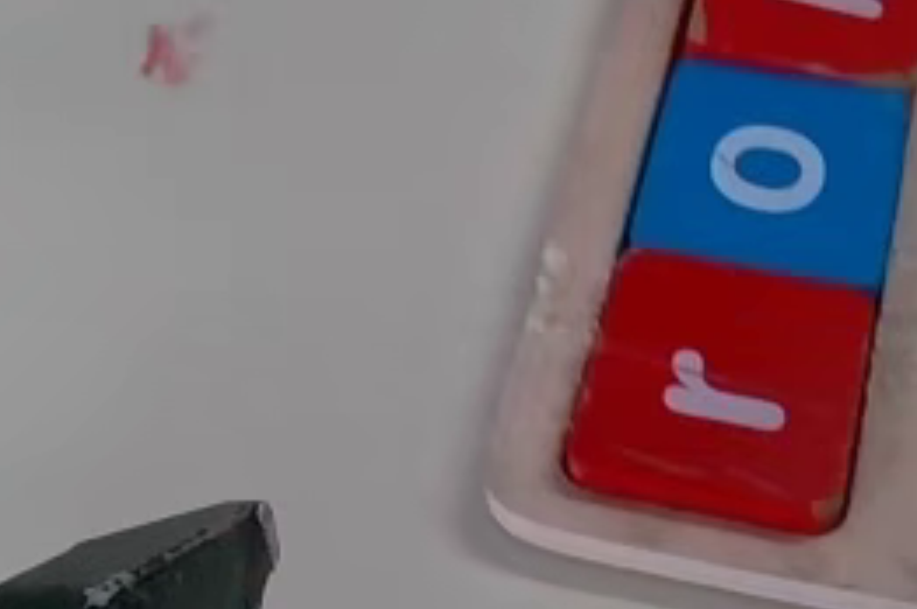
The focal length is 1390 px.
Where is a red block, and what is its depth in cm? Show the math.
Location: (719, 400)
Opposite edges: (591, 366), (859, 418)
Span in pixels = √((859 − 591)² + (418 − 366)²) = 273 px
Physical span ≈ 3.1 cm
Distance from the camera = focal length × physical span / span in pixels = 1390 × 3.1 / 273 = 15.8 cm
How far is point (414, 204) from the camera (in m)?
0.173
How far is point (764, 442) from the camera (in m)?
0.155
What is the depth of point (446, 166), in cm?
17.6
